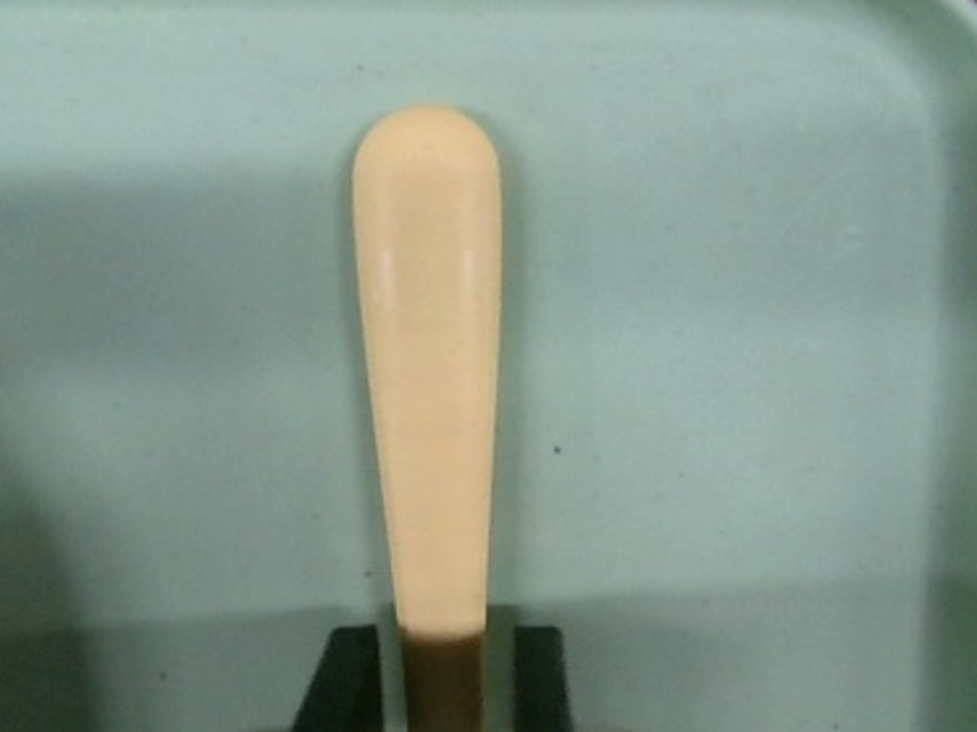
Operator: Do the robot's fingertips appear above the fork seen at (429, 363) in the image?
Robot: No.
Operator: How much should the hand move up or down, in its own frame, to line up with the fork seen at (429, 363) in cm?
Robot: That's 5.4 cm up, gripper frame.
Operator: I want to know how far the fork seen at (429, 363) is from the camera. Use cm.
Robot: Depth: 14.8 cm.
